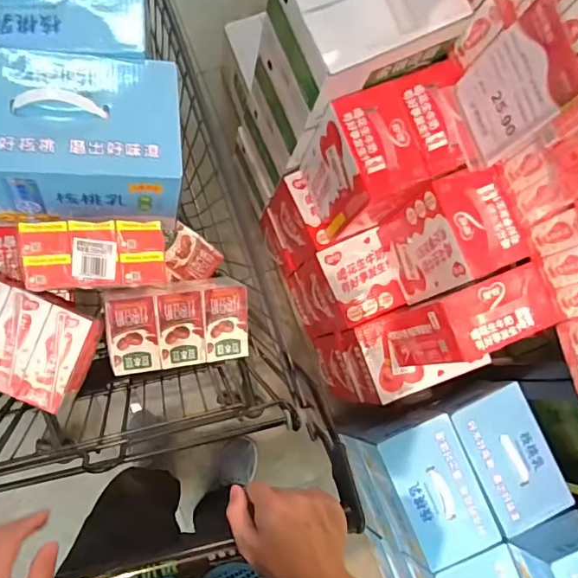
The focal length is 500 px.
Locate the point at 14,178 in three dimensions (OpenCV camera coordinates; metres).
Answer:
(-0.329, -0.129, 0.588)

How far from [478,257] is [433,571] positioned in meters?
0.630

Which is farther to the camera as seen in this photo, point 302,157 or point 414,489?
point 302,157

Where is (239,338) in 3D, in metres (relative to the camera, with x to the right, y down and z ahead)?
(-0.076, 0.076, 0.729)

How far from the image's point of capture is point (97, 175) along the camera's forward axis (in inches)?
24.14

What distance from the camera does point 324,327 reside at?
1.318 metres

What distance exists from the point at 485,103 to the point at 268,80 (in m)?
0.416

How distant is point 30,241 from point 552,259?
0.798 m

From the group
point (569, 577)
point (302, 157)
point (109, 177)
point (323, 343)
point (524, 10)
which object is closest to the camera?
point (109, 177)

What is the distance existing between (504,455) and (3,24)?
1.132 m

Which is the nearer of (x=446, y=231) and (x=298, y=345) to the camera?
(x=446, y=231)

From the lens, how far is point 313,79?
0.862m

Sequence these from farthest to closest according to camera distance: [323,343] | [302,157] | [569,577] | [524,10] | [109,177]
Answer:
1. [323,343]
2. [302,157]
3. [569,577]
4. [524,10]
5. [109,177]

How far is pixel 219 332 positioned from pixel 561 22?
23.93 inches

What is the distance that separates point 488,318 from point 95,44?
2.406 feet

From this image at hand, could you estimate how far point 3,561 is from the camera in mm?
374

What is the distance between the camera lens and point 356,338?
3.787 feet

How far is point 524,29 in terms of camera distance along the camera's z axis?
790mm

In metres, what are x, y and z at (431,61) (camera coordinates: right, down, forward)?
(0.237, -0.384, 0.972)

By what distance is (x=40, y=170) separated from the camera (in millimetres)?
592

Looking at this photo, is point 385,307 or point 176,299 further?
point 385,307

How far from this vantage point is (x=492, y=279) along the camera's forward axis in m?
0.954

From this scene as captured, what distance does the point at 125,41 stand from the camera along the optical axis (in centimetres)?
66.5
